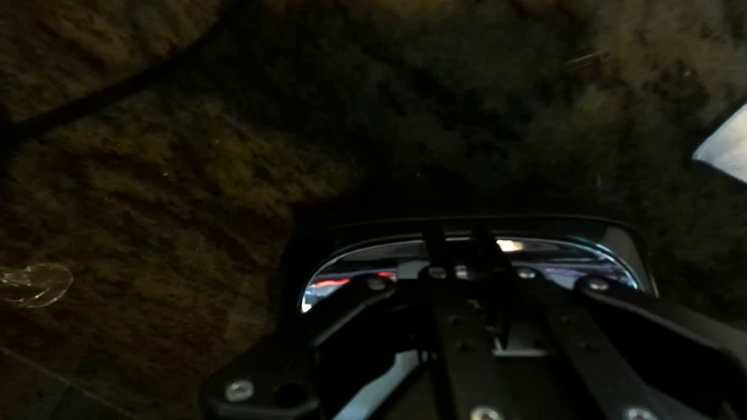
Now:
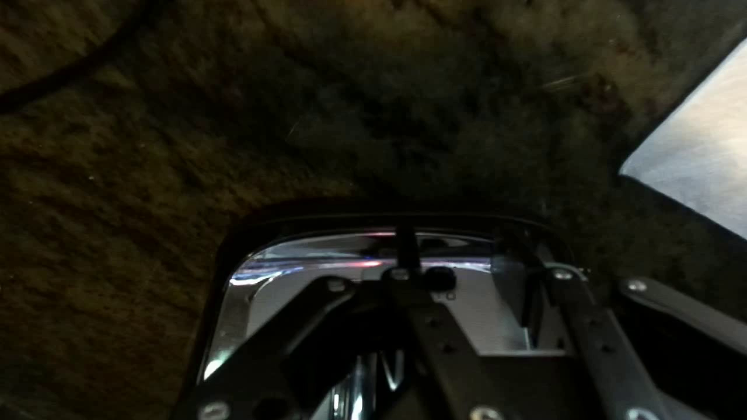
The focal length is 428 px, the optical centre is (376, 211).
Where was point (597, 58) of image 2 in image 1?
[679, 44]
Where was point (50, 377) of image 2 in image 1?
[114, 360]
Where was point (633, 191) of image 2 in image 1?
[703, 174]
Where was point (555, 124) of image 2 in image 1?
[629, 111]
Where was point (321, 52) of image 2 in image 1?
[398, 47]
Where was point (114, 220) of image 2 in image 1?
[184, 213]
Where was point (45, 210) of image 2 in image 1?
[119, 206]
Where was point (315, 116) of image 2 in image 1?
[387, 110]
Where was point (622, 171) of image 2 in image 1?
[695, 157]
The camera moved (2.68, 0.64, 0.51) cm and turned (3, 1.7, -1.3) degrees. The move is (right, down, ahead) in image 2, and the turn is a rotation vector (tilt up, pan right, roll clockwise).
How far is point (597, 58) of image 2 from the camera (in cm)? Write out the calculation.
Match in image 1: (679, 44)
Lens distortion: small
Without the rotation = (679, 44) rotated by (-3, -1.7, 1.3) degrees = (658, 79)
Disparity in x = 658 − 597 = 61 px
Pixels from centre = 658 − 376 = 282 px
Depth = (focal length × move right − pixels from centre × move ahead) / disparity = (428 × 2.68 − 282 × 0.51) / 61 = (1147.04 − 143.82) / 61 = 1003.22 / 61 = 16.4 cm
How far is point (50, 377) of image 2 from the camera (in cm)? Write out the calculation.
Match in image 1: (114, 360)
Lens distortion: small
Without the rotation = (114, 360) rotated by (-3, -1.7, 1.3) degrees = (87, 382)
Disparity in x = 87 − 50 = 37 px
Pixels from centre = 87 − 376 = -289 px
Depth = (focal length × move right − pixels from centre × move ahead) / disparity = (428 × 2.68 − (-289) × 0.51) / 37 = (1147.04 − (-147.39)) / 37 = 1294.43 / 37 = 35.0 cm
